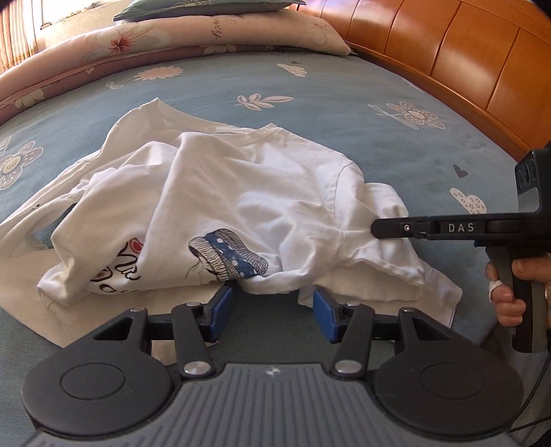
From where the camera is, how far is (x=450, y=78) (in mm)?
620

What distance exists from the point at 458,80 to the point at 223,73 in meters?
0.783

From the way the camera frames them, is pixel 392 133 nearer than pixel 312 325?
No

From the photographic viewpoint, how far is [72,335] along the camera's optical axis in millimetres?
160

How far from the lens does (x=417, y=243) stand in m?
0.266

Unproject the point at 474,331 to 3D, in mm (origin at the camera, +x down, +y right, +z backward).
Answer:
(110, 218, -198)

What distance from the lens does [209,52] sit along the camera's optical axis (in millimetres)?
731

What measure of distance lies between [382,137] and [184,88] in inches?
17.42

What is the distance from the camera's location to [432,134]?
47.2 cm

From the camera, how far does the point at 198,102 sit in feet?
1.460

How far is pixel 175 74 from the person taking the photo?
0.580 m

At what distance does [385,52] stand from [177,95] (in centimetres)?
90.1

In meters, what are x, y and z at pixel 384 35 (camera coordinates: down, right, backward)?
(-0.847, 0.475, -0.783)

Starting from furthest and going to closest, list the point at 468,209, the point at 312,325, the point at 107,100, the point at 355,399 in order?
the point at 107,100 > the point at 468,209 > the point at 312,325 > the point at 355,399

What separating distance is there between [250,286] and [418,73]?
1011mm

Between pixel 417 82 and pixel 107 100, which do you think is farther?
pixel 417 82

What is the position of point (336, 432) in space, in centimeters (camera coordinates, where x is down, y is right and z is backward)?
(4.1, 1.3, -3.9)

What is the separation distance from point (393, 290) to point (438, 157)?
36.2 cm

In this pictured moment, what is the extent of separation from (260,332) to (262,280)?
0.162 ft

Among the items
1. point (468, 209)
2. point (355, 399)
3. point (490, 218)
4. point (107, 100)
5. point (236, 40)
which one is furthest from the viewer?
point (236, 40)

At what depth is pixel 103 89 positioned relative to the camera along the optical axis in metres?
0.525

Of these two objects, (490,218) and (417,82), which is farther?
(417,82)

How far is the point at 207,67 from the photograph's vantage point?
62.1cm
